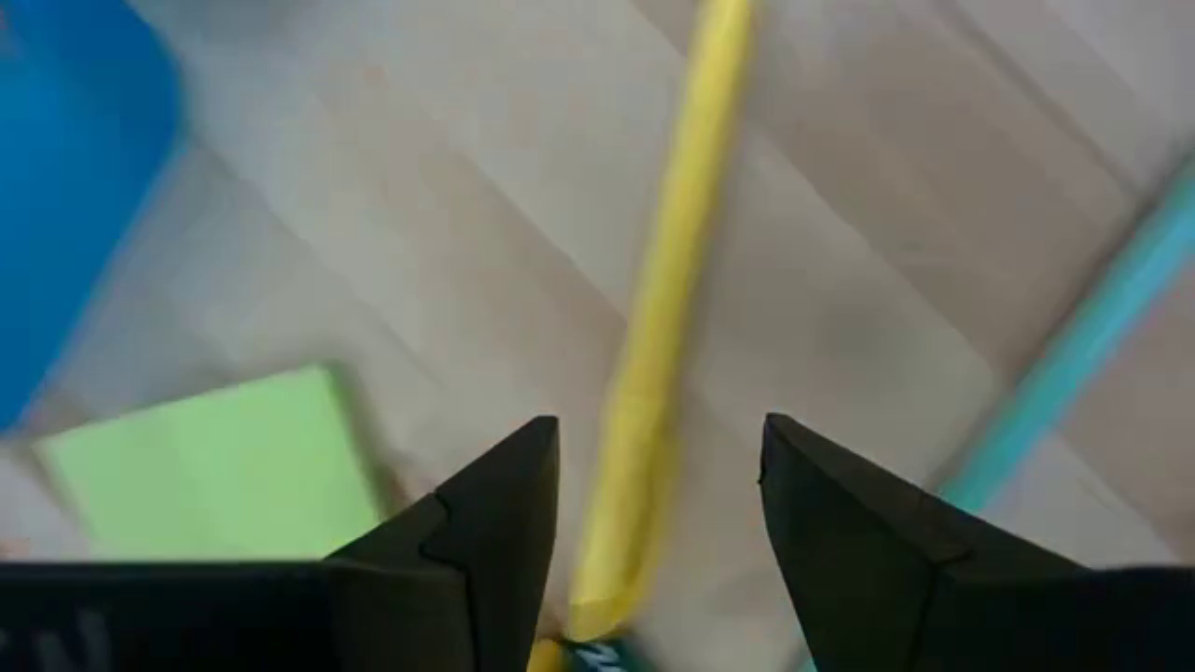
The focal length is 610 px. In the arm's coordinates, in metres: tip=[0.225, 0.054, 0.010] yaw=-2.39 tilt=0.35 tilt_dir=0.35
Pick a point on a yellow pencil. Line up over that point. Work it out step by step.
Yellow pencil: pixel (652, 355)
Going straight down, the gripper lands at: (678, 413)
Offset right in the image ≈ -0.005 m
Offset up in the image ≈ 0.013 m
Image right, in the arm's axes = (cos(yaw), sin(yaw)) = (cos(-2.39), sin(-2.39)) = (-0.731, -0.683)
Image up, in the arm's axes = (-sin(yaw), cos(yaw)) = (0.683, -0.731)
Move = offset right · image right + offset up · image up = -0.005 · (-0.731, -0.683) + 0.013 · (0.683, -0.731) = (0.013, -0.006) m
New position = tip + move = (0.225, 0.054) + (0.013, -0.006) = (0.238, 0.048) m
Distance to move = √(0.013² + (-0.006)²) = 0.014 m
Lined up before the move (within 0.02 m)? 0.014 < 0.02, so yes
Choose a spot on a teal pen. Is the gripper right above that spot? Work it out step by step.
Teal pen: pixel (1082, 346)
Going straight down, the gripper lands at: (678, 413)
Offset right in the image ≈ 0.069 m
Offset up in the image ≈ 0.019 m
Image right, in the arm's axes = (cos(yaw), sin(yaw)) = (cos(-2.39), sin(-2.39)) = (-0.731, -0.683)
Image up, in the arm's axes = (-sin(yaw), cos(yaw)) = (0.683, -0.731)
Move = offset right · image right + offset up · image up = 0.069 · (-0.731, -0.683) + 0.019 · (0.683, -0.731) = (-0.037, -0.061) m
New position = tip + move = (0.225, 0.054) + (-0.037, -0.061) = (0.188, -0.007) m
Distance to move = √((-0.037)² + (-0.061)²) = 0.071 m
Lined up (within 0.02 m)? 0.071 ≥ 0.02, so no
